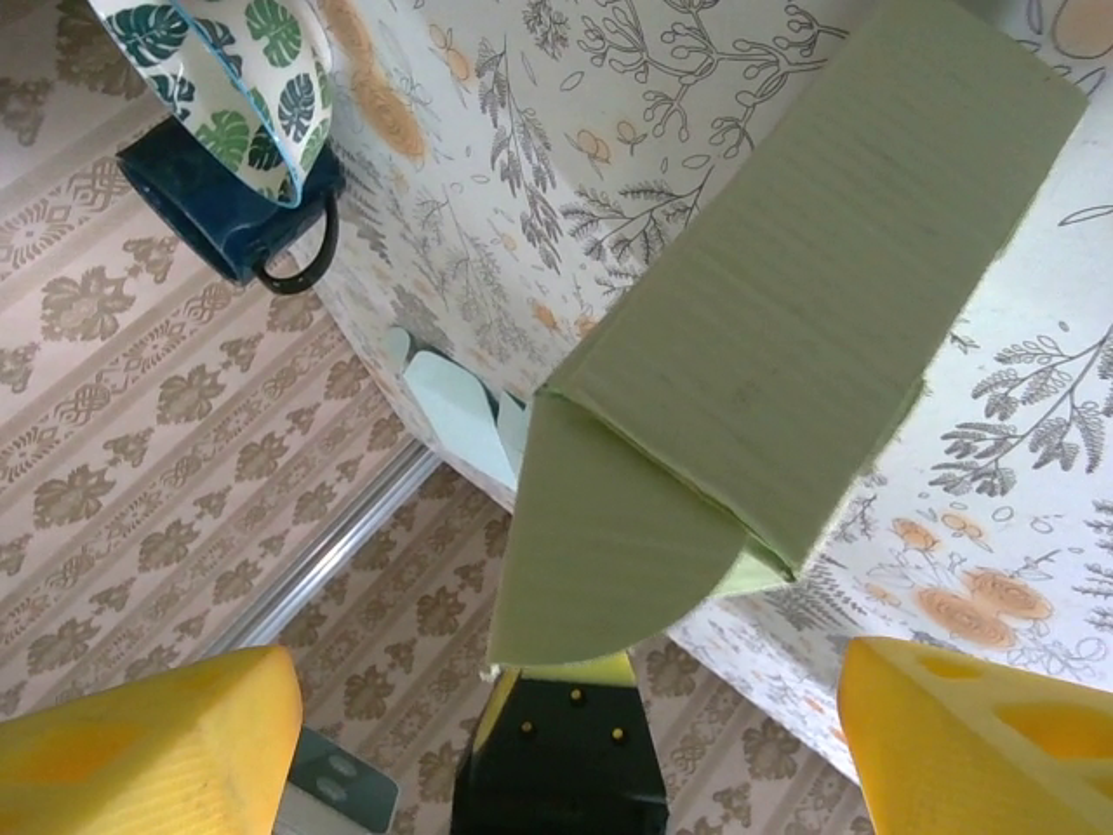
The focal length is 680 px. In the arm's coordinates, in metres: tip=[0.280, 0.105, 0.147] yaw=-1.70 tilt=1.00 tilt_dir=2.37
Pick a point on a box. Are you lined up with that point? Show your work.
Box: pixel (819, 294)
Where the gripper would land if lowered straight down: (1034, 121)
Gap right in the image ≈ -0.008 m
Gap up in the image ≈ 0.012 m, ignoring height (the point only appears below the landing spot because of the viewpoint)
Image right, in the arm's axes = (cos(yaw), sin(yaw)) = (cos(-1.70), sin(-1.70)) = (-0.129, -0.992)
Image up, in the arm's axes = (-sin(yaw), cos(yaw)) = (0.992, -0.129)
Move = gap right × image right + gap up × image up = -0.008 × (-0.129, -0.992) + 0.012 × (0.992, -0.129) = (0.013, 0.006) m
Goal = tip + move = (0.280, 0.105) + (0.013, 0.006) = (0.293, 0.111) m
Distance to move = √(0.013² + 0.006²) = 0.014 m
Lined up (within 0.02 m)? 0.014 < 0.02, so yes
